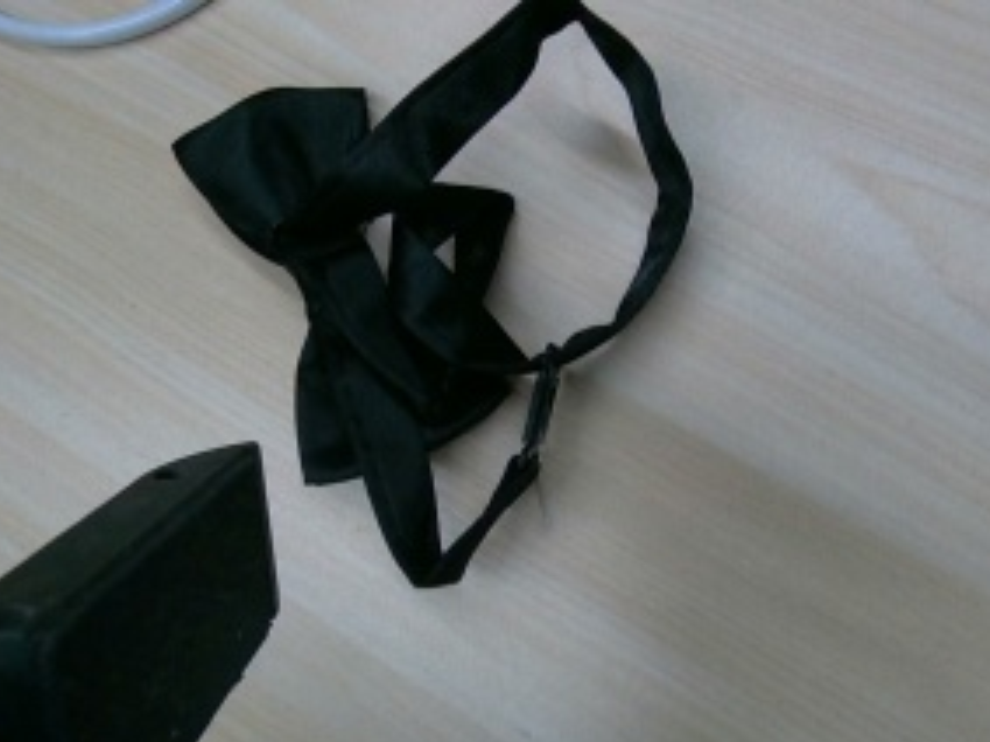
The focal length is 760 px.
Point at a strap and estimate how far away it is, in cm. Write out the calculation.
Position in the image: (411, 358)
Opposite edges: (303, 359), (690, 204)
Span in pixels = sqrt((690 - 303)**2 + (359 - 204)**2) = 417 px
True span ~ 9.2 cm
Depth = focal length * true span / span in pixels = 760 * 9.2 / 417 = 16.8 cm
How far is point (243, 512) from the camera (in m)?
0.084
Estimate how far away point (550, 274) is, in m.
0.179
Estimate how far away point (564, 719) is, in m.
0.168
